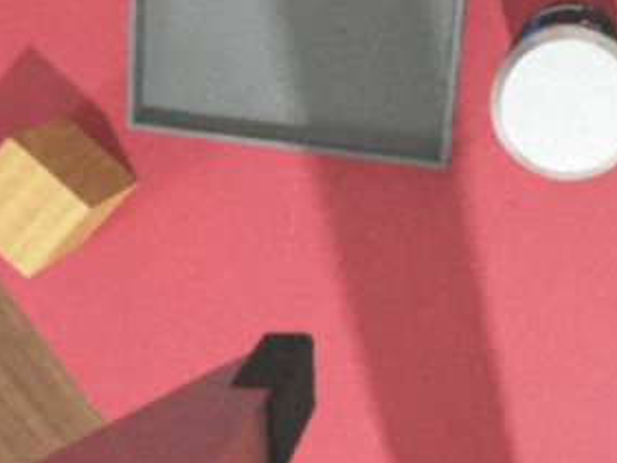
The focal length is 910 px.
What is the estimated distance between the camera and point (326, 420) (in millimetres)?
508

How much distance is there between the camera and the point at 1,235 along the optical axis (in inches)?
18.35

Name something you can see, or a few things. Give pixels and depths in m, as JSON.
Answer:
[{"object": "can", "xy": [567, 93], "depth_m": 0.289}, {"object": "cube", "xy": [42, 194], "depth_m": 0.454}]

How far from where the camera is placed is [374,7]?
0.429 m

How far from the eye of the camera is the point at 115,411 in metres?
0.539

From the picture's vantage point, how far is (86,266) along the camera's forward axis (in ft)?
1.692
